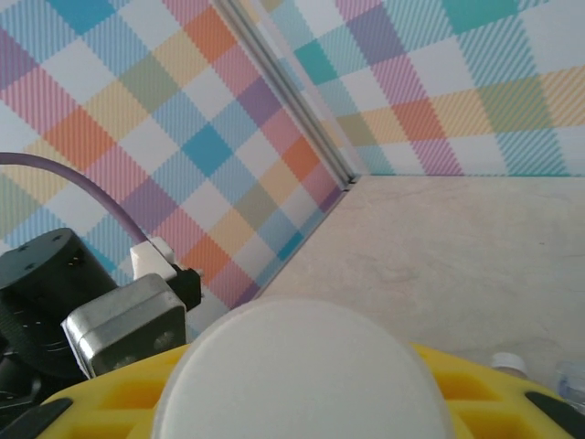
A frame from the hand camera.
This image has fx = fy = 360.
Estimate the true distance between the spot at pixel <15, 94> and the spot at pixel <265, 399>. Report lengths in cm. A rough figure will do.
75 centimetres
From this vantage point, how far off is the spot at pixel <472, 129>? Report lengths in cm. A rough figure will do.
61 centimetres
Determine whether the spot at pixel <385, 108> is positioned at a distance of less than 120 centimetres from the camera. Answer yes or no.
Yes
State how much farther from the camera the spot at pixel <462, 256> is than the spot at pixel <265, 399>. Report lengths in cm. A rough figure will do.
49 centimetres
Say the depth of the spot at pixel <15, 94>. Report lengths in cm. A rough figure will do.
60 centimetres
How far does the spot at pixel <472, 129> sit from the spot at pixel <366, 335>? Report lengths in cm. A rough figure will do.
64 centimetres
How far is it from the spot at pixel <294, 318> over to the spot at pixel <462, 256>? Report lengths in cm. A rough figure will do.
55 centimetres
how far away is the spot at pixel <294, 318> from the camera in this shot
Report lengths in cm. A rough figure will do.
7 centimetres
